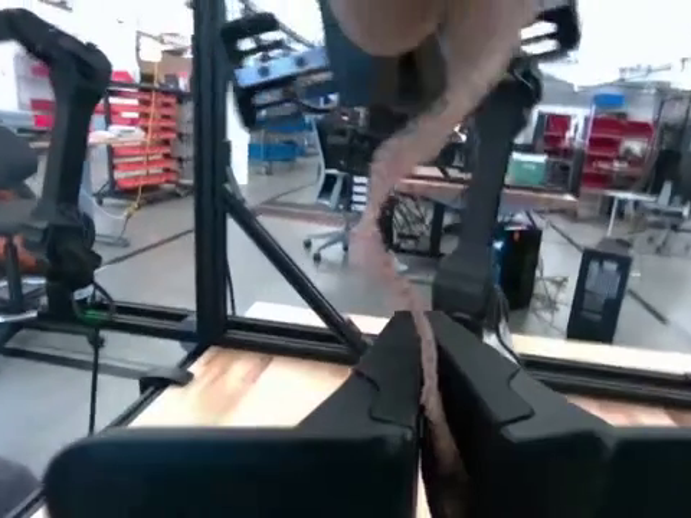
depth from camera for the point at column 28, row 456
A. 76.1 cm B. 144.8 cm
B
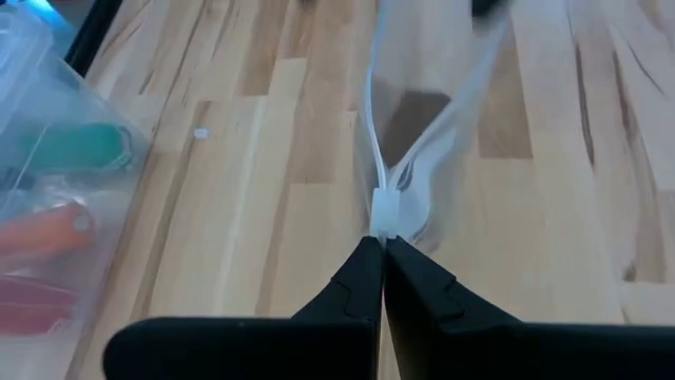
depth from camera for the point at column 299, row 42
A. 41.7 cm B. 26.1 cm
A
